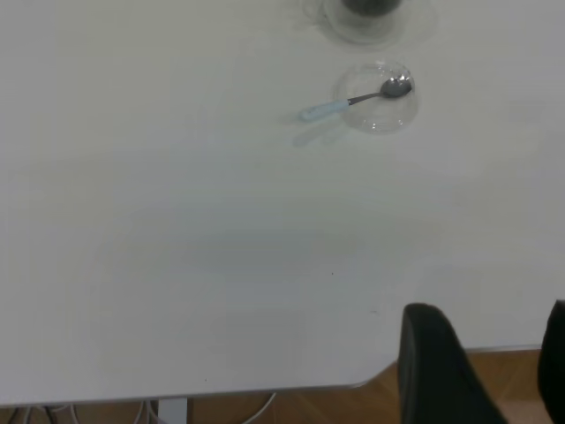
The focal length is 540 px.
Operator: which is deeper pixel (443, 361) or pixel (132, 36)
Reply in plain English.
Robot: Seen from the camera, of pixel (443, 361) and pixel (132, 36) the further one is pixel (132, 36).
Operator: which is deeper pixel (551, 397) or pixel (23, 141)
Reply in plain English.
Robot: Seen from the camera, of pixel (551, 397) and pixel (23, 141) the further one is pixel (23, 141).
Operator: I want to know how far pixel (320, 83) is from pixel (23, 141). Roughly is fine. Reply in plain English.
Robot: Pixel (320, 83) and pixel (23, 141) sit about 301 mm from each other.
